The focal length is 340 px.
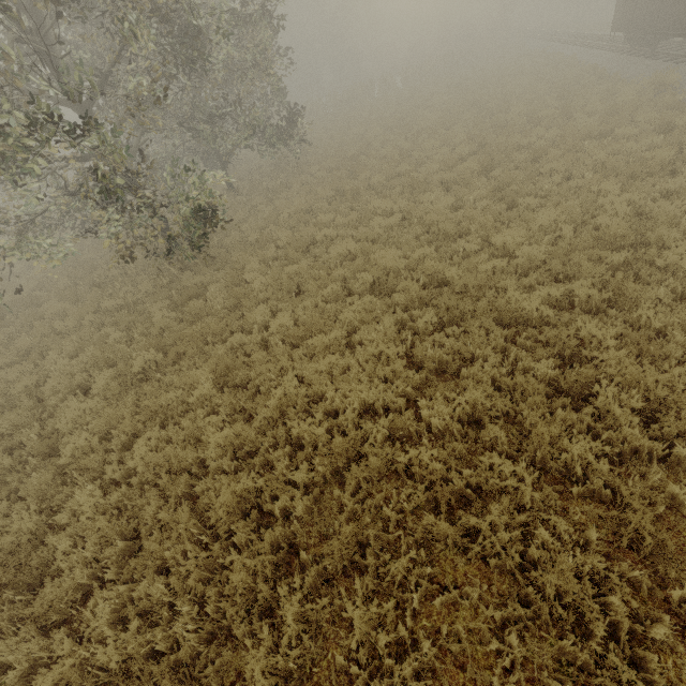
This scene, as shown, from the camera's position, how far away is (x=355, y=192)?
1336 cm

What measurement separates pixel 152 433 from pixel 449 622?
212 inches

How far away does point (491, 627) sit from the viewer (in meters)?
3.32

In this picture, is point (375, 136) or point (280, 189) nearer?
point (280, 189)

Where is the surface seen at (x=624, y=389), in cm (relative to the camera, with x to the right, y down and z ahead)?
(381, 63, 464)

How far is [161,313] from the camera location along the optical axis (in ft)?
30.3

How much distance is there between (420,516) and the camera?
4.51 metres

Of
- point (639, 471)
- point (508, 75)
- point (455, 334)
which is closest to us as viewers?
point (639, 471)

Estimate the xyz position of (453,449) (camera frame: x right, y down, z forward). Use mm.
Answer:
(1616, 1553, 4996)

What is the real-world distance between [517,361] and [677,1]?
2031cm

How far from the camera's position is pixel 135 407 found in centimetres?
691

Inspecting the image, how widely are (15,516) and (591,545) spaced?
8276 millimetres

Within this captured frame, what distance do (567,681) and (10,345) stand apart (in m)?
14.8

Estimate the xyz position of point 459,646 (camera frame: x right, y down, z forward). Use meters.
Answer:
(1.14, 2.97, 3.35)

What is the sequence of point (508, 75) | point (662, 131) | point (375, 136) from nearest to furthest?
1. point (662, 131)
2. point (375, 136)
3. point (508, 75)

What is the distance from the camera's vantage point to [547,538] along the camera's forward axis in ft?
12.4

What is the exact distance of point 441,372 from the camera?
6.25 m

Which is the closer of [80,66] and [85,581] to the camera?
[85,581]

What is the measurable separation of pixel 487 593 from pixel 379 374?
10.8 ft

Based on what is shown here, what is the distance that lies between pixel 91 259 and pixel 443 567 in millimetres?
17209

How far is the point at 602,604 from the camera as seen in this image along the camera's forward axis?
11.0 feet

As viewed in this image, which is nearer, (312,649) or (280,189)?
(312,649)

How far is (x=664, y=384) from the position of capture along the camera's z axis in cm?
452
